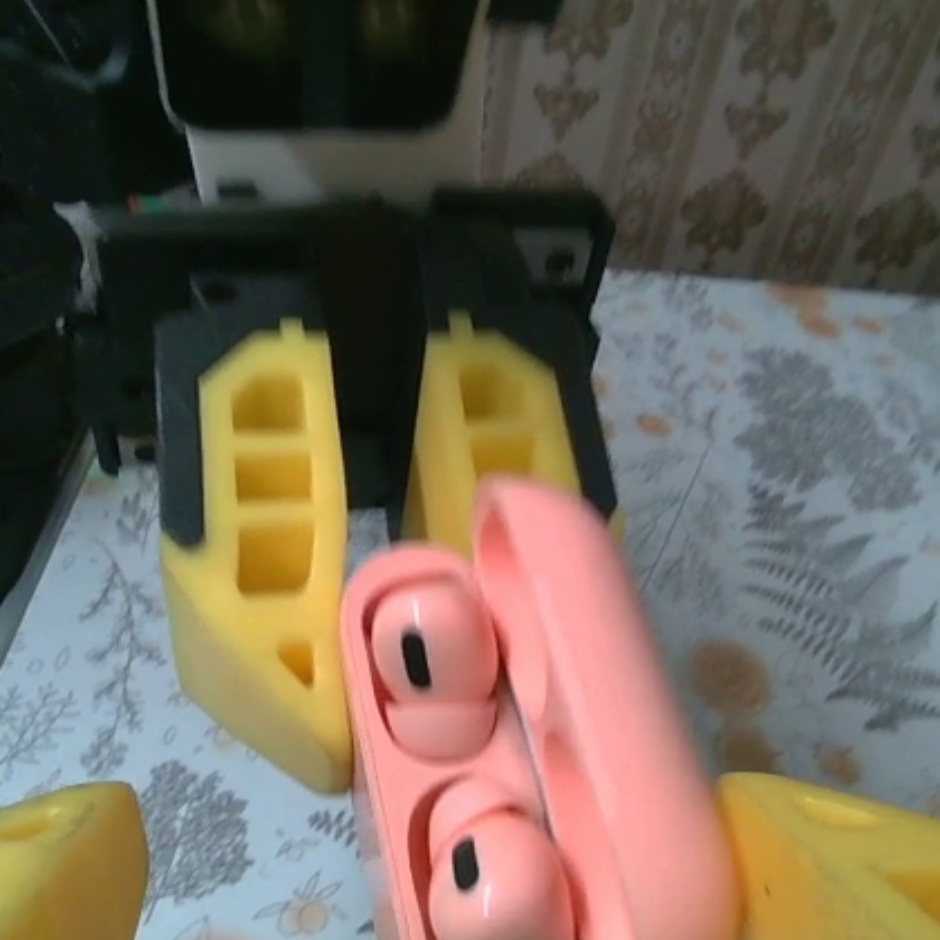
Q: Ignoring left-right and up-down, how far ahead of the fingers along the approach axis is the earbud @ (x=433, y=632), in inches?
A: 0.6 in ahead.
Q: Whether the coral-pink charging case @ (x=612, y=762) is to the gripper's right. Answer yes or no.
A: Yes.
